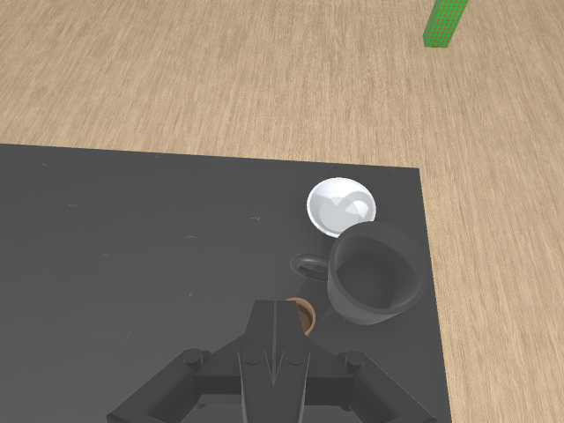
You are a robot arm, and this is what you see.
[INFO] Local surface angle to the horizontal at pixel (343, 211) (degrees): 0
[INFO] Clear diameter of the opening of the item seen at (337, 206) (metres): 0.074
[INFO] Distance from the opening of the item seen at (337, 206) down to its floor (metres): 0.019
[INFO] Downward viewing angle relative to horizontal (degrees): 61
